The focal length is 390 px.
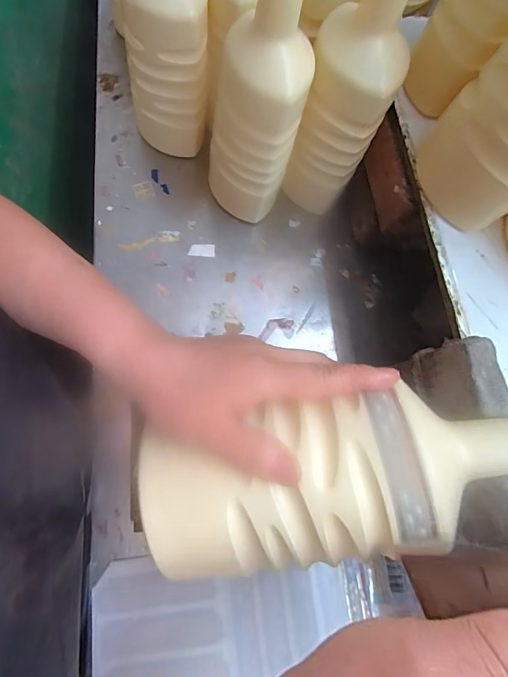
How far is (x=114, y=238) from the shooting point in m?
0.403

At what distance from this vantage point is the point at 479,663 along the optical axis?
188mm

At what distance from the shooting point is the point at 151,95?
350mm

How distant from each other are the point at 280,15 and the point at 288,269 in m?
0.232

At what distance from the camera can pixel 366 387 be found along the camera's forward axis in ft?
0.826

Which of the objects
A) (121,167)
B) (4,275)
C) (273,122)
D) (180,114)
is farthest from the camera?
(121,167)

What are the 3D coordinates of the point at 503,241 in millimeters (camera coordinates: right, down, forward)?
(184, -80, 321)

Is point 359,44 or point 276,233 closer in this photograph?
point 359,44

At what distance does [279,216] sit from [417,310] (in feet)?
0.571

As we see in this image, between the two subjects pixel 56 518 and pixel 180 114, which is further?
pixel 180 114

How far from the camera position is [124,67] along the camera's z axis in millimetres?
445

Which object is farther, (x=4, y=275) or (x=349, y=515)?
(x=4, y=275)

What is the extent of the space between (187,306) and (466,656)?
0.304m

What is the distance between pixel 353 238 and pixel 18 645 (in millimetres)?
422

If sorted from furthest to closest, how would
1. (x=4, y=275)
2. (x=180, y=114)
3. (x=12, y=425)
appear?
1. (x=180, y=114)
2. (x=4, y=275)
3. (x=12, y=425)

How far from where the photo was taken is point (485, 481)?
261mm

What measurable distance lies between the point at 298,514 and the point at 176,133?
37.2cm

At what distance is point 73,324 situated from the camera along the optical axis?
0.255 m

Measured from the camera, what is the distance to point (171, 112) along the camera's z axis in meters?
0.366

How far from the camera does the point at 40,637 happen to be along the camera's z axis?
0.752 ft

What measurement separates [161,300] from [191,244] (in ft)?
0.234

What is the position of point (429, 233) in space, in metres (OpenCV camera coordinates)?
(0.133, -0.088, 0.321)

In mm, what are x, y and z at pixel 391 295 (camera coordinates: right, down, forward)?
(139, -53, 439)
